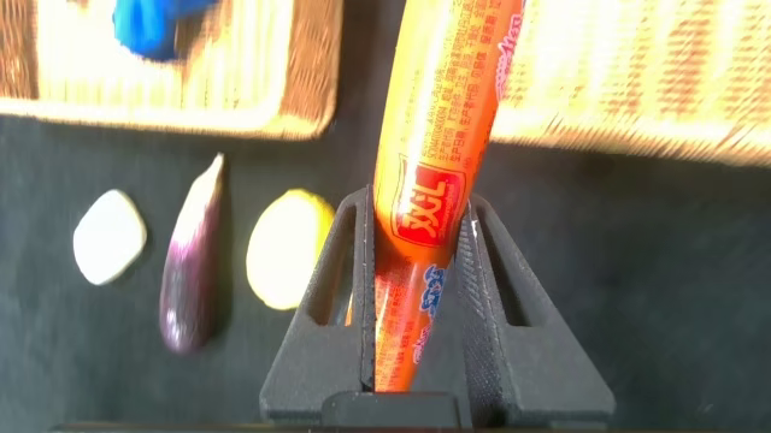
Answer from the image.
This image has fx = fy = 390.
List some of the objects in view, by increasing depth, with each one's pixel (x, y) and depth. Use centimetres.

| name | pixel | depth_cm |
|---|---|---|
| woven basket | [690, 78] | 21.0 |
| yellow lemon slice | [286, 244] | 26.8 |
| blue object | [146, 28] | 31.1 |
| woven basket | [246, 67] | 32.5 |
| purple eggplant | [189, 278] | 33.0 |
| white oval object | [112, 233] | 38.3 |

